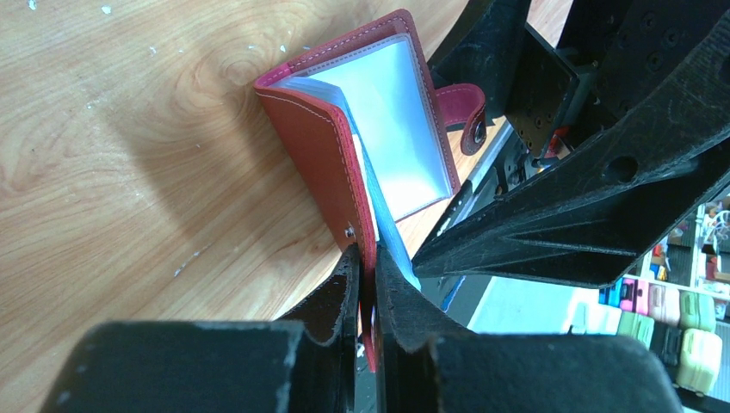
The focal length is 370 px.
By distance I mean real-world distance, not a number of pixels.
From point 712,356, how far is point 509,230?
4.341m

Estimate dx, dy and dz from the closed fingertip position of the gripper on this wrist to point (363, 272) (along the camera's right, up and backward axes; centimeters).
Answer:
(-0.1, -0.3, 2.8)

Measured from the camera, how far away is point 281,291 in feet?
0.605

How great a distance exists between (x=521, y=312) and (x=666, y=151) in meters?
0.445

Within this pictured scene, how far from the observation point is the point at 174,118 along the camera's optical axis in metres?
0.136

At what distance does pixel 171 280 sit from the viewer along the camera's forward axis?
0.142 meters

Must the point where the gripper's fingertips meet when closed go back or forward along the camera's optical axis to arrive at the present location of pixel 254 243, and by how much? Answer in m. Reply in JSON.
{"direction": "forward", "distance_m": 0.020}

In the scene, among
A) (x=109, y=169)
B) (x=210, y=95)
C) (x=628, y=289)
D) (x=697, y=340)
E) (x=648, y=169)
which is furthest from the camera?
(x=628, y=289)

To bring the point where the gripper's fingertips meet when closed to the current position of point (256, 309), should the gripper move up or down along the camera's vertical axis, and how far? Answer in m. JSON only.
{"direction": "down", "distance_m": 0.029}

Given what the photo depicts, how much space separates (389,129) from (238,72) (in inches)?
2.73

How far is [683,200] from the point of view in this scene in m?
0.110

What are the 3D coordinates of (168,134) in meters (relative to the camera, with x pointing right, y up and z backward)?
(-0.074, 0.028, -0.135)

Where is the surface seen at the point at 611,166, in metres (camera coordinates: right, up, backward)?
(0.071, 0.013, -0.109)

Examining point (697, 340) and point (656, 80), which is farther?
point (697, 340)

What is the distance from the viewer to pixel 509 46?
0.175 metres

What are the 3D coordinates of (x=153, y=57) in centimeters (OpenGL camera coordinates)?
(-7.6, 5.3, -12.8)

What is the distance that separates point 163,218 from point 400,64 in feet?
0.377

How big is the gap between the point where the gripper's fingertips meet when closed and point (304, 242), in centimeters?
5.4

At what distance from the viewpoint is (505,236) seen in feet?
0.439

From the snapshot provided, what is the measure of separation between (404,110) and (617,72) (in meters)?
0.083

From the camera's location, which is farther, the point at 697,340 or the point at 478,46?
the point at 697,340

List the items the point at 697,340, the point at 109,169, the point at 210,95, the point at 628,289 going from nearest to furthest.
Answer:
the point at 109,169
the point at 210,95
the point at 697,340
the point at 628,289

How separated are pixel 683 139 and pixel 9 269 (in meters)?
0.188

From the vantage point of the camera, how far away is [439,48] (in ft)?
0.583

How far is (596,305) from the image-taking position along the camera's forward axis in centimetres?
361.9

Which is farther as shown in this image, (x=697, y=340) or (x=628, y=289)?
(x=628, y=289)

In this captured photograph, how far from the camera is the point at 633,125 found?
104 millimetres
